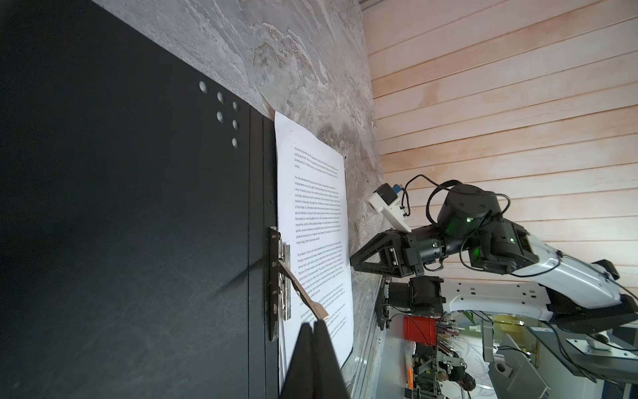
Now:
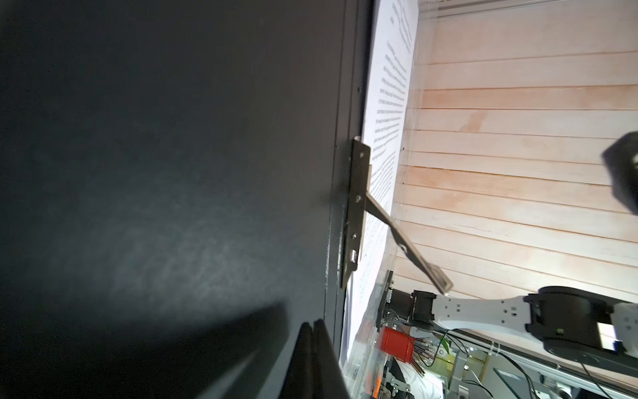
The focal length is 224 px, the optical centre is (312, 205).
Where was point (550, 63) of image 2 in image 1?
[484, 16]
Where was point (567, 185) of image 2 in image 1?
[539, 128]
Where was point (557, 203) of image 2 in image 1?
[534, 148]
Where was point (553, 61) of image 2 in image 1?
[486, 13]
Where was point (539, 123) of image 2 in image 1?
[492, 76]
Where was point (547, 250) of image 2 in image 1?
[539, 197]
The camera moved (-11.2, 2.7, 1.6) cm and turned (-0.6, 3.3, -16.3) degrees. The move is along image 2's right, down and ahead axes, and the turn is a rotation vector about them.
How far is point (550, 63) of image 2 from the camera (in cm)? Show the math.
Match in image 1: (484, 16)
Lens distortion: small, but non-square pixels can throw off triangulation
Depth by eye ~ 62.8 cm
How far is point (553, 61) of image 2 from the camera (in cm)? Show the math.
Match in image 1: (486, 13)
Lens distortion: small, but non-square pixels can throw off triangulation
Depth by eye ~ 62.4 cm
